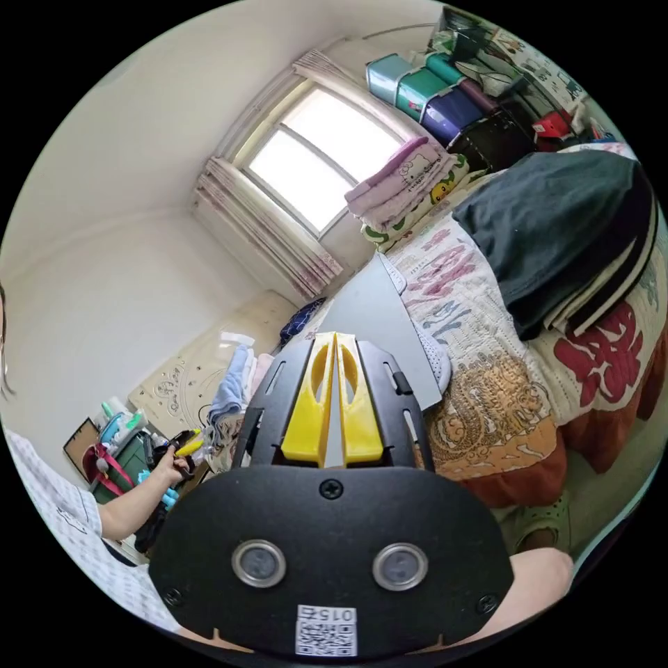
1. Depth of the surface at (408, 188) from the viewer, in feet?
Roughly 3.6ft.
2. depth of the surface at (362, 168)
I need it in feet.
Roughly 5.9ft.
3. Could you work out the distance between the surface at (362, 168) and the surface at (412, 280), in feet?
Roughly 7.3ft.
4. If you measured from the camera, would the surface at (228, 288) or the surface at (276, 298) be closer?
The surface at (228, 288).
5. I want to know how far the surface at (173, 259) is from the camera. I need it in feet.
Roughly 5.9ft.
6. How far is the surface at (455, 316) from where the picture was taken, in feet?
Roughly 1.0ft.
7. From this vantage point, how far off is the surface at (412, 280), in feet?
Roughly 1.9ft.
